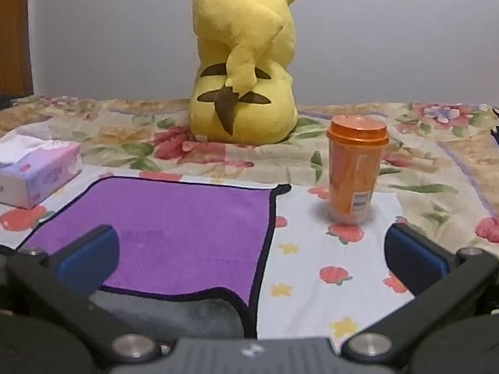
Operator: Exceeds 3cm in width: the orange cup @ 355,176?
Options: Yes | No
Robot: Yes
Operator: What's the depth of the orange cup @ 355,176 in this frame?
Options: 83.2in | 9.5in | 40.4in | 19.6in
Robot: 19.6in
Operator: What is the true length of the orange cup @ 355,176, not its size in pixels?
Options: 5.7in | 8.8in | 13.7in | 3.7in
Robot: 5.7in
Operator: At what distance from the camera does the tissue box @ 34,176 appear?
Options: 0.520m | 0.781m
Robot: 0.520m
